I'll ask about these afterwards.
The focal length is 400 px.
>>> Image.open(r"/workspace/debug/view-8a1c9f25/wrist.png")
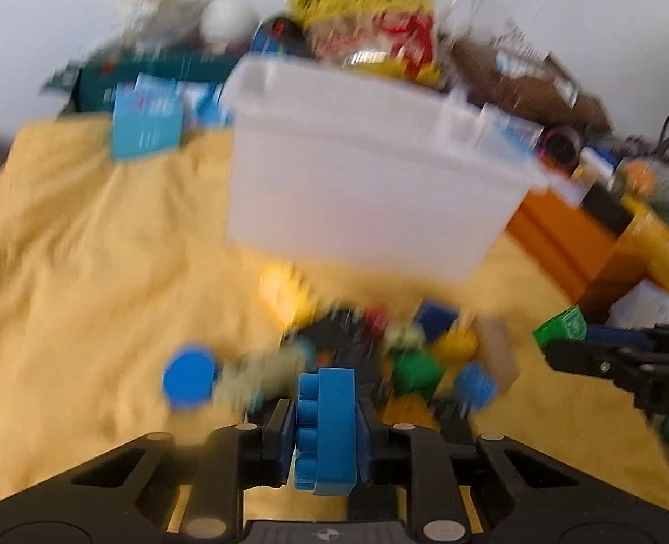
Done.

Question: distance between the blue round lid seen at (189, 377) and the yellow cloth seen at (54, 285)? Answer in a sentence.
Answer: The 3D distance between the blue round lid seen at (189, 377) and the yellow cloth seen at (54, 285) comes to 14.3 centimetres.

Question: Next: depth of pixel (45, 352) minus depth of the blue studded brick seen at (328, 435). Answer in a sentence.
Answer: Measured from the camera, pixel (45, 352) sits behind the blue studded brick seen at (328, 435) by 8.4 centimetres.

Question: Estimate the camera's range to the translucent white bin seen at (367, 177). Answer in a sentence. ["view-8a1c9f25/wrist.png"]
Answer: In camera coordinates, the translucent white bin seen at (367, 177) has a depth of 30.1 centimetres.

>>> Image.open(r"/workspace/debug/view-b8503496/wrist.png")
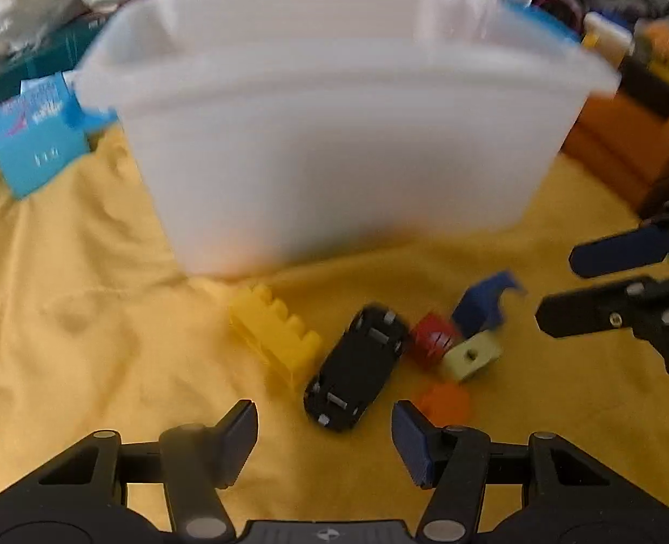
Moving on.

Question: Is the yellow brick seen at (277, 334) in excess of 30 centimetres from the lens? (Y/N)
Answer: N

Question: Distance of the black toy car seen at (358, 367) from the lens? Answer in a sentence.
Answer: The estimated depth of the black toy car seen at (358, 367) from the camera is 18.8 centimetres.

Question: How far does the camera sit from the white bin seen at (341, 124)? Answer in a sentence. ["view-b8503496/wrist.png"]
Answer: The white bin seen at (341, 124) is at a depth of 16.8 centimetres.

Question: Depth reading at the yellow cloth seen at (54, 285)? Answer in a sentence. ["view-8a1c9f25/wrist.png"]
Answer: Along the camera's viewing axis, the yellow cloth seen at (54, 285) is 25.5 centimetres out.

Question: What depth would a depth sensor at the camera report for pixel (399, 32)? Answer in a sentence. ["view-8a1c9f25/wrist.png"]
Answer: Pixel (399, 32) lies at roughly 57.7 centimetres from the camera.

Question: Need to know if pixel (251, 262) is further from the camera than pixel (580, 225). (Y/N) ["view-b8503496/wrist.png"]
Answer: N

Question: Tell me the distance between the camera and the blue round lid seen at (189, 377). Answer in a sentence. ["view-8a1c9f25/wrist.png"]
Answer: The distance from the camera to the blue round lid seen at (189, 377) is 22.5 centimetres.

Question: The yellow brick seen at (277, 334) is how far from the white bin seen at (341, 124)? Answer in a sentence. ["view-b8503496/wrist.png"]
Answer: As the crow flies, the white bin seen at (341, 124) to the yellow brick seen at (277, 334) is 10.1 centimetres.

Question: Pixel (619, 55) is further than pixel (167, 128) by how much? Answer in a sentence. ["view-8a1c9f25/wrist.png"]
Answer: The front-to-back separation from pixel (167, 128) back to pixel (619, 55) is 15.4 centimetres.

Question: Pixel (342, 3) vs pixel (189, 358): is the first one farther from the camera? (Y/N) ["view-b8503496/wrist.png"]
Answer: Y

